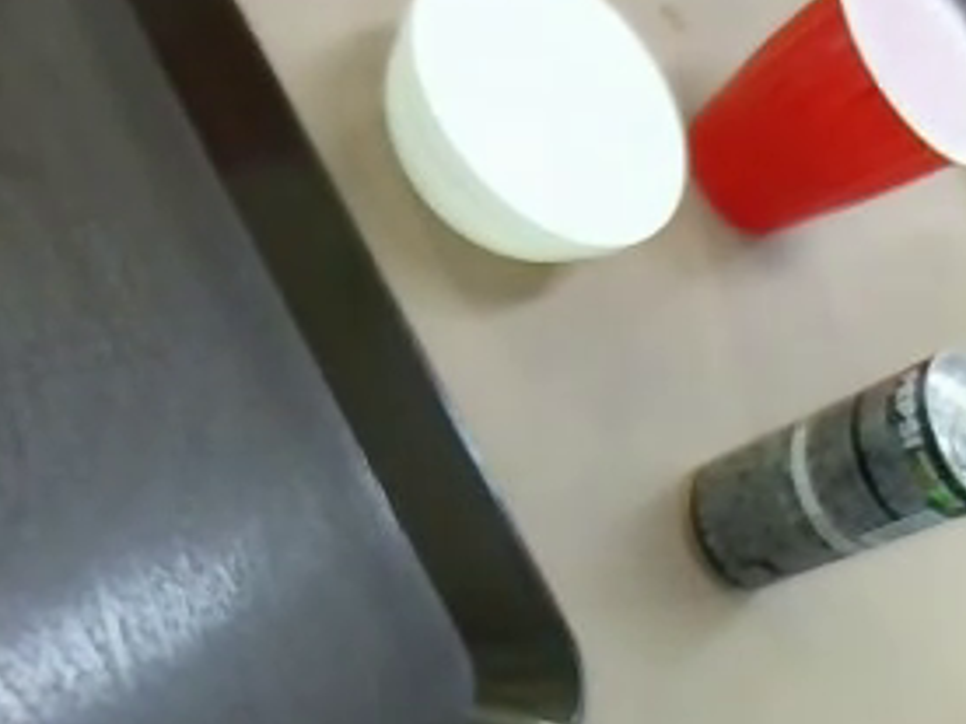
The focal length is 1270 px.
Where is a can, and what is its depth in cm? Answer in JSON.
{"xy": [918, 452], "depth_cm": 36.8}
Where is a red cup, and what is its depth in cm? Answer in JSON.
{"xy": [873, 92], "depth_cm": 43.2}
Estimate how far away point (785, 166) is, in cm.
48.6
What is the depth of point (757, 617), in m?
0.462
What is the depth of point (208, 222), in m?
0.366
